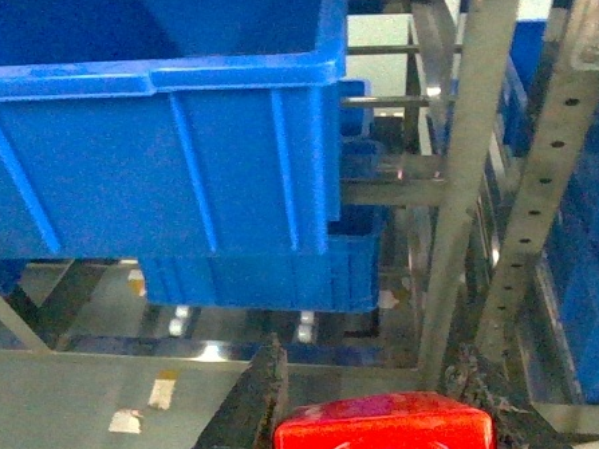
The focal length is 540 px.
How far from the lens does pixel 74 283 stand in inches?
40.54

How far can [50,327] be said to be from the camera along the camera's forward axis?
3.113 ft

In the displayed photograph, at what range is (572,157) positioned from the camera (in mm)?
540

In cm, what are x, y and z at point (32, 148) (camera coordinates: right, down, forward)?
(-19.0, -5.4, 38.7)

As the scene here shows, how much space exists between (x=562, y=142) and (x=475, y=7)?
0.183m

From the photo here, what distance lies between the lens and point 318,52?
13.20 inches

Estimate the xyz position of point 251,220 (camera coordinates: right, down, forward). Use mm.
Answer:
(-37, -3, 417)

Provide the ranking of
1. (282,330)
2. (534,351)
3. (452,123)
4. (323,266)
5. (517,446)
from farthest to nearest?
(282,330), (323,266), (534,351), (452,123), (517,446)

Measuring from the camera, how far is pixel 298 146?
0.369 m

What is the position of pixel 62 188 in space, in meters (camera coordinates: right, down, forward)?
(-0.179, -0.027, 0.411)

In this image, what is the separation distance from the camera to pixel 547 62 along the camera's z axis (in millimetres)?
484

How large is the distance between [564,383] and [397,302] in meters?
0.532

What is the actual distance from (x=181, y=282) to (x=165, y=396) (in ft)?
1.144

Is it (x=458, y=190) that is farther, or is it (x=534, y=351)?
(x=534, y=351)

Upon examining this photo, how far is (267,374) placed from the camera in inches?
3.19

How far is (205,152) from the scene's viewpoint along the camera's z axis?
0.377 meters

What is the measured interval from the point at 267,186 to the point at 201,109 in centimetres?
7.4

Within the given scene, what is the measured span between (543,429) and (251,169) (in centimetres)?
32.5

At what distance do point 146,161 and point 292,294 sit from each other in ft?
1.890

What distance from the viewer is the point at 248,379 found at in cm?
8.1

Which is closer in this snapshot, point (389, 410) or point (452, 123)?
point (389, 410)

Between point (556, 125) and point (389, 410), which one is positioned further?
point (556, 125)

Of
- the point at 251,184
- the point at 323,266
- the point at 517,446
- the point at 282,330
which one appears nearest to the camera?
the point at 517,446
